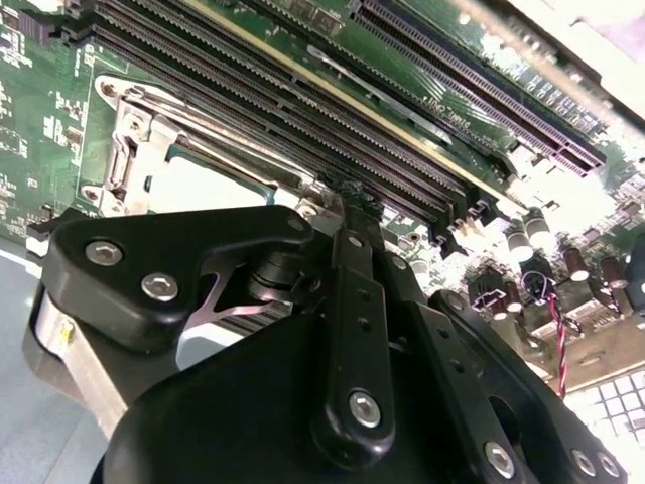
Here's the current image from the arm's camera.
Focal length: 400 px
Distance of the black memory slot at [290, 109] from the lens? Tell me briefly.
Looks like 13.0 cm.
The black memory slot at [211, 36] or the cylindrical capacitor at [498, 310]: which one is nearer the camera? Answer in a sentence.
The black memory slot is closest.
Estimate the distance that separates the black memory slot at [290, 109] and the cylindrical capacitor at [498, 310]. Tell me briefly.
Looks like 12.1 cm.
